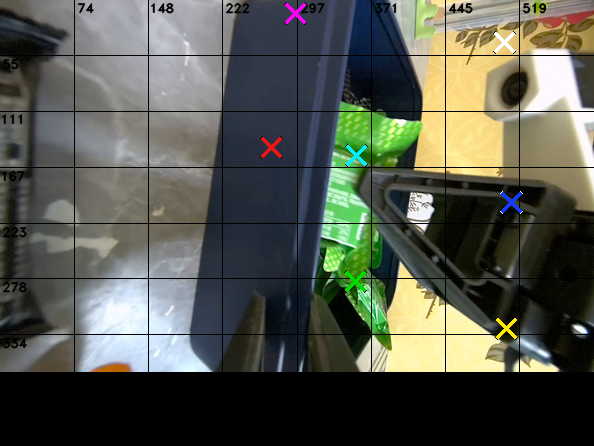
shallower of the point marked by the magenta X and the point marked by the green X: the point marked by the magenta X
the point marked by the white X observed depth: 562 mm
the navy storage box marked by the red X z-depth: 100 mm
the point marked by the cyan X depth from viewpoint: 141 mm
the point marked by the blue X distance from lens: 121 mm
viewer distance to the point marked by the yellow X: 115 mm
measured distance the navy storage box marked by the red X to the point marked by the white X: 715 mm
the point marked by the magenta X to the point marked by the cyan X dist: 74 mm
